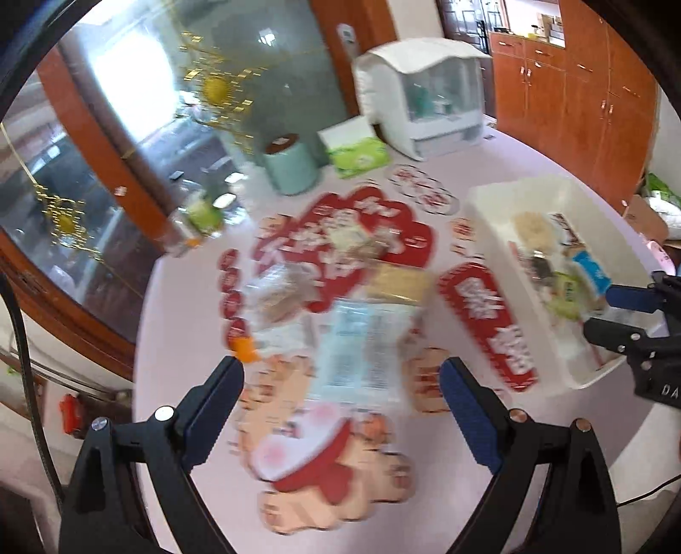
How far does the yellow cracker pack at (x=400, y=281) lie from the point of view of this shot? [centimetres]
Around 35.8 centimetres

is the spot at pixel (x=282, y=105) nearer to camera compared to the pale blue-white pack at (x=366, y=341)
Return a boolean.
False

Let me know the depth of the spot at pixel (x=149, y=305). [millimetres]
Around 559 millimetres

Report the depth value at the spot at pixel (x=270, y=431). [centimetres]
Around 31.2 centimetres

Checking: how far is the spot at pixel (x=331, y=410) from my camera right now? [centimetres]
Around 31.1 centimetres

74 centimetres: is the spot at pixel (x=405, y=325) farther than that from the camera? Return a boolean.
False

